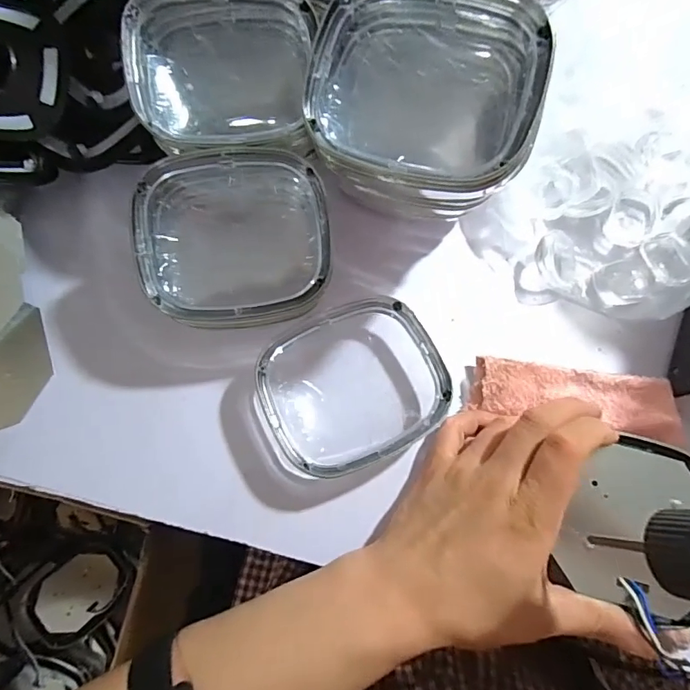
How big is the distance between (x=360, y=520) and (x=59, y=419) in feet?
0.690

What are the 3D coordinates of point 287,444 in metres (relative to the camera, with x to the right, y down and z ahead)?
(-0.036, 0.062, 0.292)

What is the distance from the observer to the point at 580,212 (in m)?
0.369

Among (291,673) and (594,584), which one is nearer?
(291,673)

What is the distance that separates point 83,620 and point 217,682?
1.726 ft

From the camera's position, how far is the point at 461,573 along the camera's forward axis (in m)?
0.242

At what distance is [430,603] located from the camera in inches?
9.42

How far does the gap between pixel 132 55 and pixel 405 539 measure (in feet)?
1.044

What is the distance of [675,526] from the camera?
19.1cm

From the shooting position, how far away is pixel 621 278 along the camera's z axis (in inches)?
14.27

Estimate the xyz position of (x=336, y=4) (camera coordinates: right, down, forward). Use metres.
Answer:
(-0.005, -0.180, 0.234)

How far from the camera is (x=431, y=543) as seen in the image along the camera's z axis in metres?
0.251

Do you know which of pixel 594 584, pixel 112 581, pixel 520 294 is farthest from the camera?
pixel 112 581

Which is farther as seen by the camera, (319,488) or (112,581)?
(112,581)

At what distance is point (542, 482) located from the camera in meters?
0.247

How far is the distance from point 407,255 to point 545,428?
0.546 ft

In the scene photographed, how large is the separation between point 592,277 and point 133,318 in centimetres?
34.8

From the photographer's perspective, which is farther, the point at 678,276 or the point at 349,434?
the point at 678,276

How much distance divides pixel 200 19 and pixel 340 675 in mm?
383

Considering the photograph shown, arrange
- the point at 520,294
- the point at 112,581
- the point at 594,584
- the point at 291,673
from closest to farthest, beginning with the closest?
the point at 291,673
the point at 594,584
the point at 520,294
the point at 112,581

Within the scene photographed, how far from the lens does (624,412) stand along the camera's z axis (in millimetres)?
321

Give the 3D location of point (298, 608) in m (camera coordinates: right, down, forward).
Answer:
(-0.024, 0.133, 0.241)

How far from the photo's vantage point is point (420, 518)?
10.48 inches
